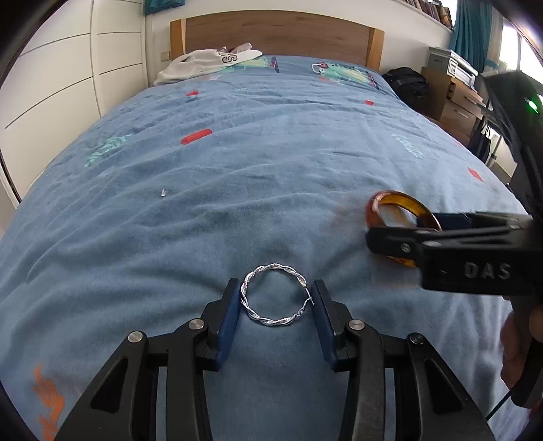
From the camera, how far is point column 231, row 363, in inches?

roughly 3.5 inches

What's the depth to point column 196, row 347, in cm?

roughly 6.3 centimeters

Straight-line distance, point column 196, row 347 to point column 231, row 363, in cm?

roughly 3.6 centimeters

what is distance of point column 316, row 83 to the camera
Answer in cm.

roughly 63.6 centimeters

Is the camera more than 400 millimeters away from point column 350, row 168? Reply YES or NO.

NO

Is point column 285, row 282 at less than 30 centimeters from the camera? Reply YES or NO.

YES

